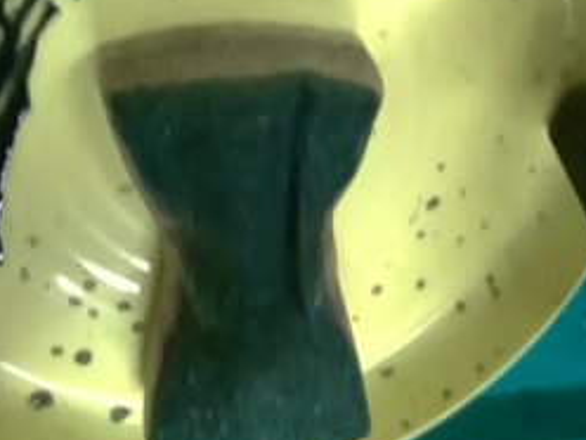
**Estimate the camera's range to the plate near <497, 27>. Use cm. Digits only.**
16.9

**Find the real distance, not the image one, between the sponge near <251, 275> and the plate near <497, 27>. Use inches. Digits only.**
3.1

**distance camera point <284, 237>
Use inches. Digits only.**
5.8

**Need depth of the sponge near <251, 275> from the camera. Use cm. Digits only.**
14.9

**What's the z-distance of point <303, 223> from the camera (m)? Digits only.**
0.148

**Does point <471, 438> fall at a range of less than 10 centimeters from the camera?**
nope

